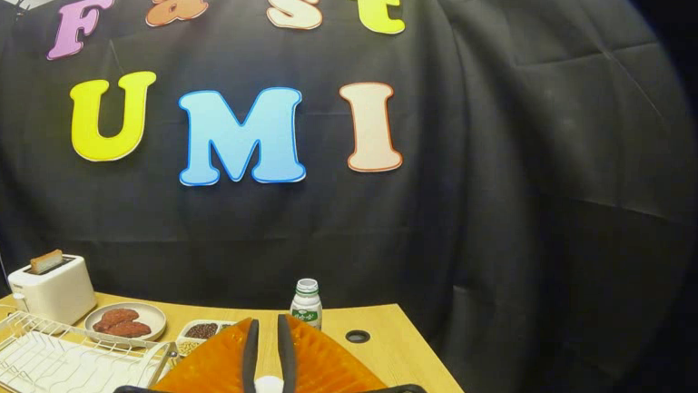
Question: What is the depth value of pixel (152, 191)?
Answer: 69 centimetres

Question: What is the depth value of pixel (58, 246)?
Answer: 59 centimetres

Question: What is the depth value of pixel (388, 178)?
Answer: 86 centimetres

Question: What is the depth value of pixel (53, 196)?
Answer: 57 centimetres

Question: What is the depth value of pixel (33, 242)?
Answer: 55 centimetres

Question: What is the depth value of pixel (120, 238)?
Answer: 66 centimetres

